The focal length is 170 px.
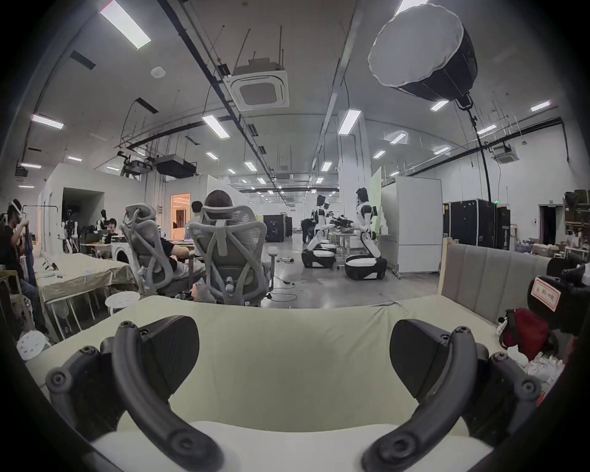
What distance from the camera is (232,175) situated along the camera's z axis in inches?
292.77

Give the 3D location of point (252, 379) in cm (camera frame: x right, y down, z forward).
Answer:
(-13.2, 43.3, 40.4)

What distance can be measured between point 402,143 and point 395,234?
545.9 cm

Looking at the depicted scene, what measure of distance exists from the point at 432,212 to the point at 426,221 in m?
0.213

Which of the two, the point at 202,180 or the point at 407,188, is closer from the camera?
the point at 407,188

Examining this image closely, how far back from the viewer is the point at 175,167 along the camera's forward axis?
5.207 m

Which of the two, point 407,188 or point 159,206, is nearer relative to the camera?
point 407,188

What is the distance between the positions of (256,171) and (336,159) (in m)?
3.490

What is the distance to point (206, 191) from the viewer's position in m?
6.106

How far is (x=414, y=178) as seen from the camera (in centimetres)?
248.2

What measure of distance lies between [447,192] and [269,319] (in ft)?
25.935

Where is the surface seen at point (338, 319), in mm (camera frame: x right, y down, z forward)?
(210, 404, 771)

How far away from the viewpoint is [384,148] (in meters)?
5.973

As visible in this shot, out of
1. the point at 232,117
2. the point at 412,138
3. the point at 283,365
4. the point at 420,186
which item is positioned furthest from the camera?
the point at 412,138

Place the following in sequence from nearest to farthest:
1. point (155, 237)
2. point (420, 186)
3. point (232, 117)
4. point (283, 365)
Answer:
point (283, 365) → point (155, 237) → point (420, 186) → point (232, 117)

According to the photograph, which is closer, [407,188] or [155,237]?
[155,237]

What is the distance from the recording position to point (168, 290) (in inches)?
46.57

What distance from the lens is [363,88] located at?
3502 mm

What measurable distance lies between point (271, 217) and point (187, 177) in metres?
4.051

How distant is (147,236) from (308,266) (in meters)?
3.041

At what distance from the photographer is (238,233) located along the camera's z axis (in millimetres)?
1005

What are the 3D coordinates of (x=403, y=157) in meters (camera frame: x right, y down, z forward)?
(4.685, -3.466, 6.187)

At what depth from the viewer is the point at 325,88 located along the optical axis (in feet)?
12.001
